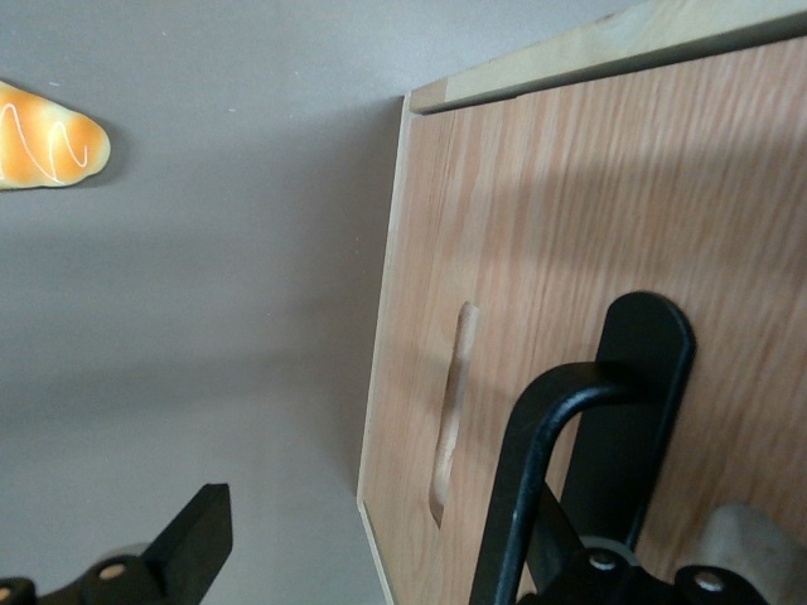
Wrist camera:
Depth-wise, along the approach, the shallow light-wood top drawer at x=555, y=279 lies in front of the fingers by 1.9 centimeters.
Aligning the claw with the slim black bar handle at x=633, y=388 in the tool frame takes 7.1 centimeters right and 3.7 centimeters up.
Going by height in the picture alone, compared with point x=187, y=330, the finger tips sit lower.
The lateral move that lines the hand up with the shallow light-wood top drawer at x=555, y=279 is 6.4 centimeters right.
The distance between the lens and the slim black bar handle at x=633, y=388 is 12.8 centimeters.
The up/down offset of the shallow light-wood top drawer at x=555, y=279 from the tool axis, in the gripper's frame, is 6.1 centimeters up.
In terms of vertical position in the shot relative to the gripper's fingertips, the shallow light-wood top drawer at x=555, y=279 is further up.
